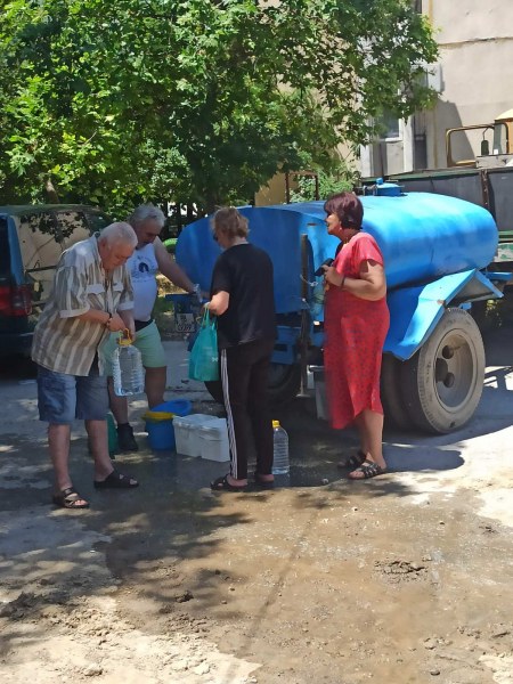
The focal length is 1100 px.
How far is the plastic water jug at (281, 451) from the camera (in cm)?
713.7
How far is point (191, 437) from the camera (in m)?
7.520
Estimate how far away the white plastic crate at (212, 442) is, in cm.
734.8
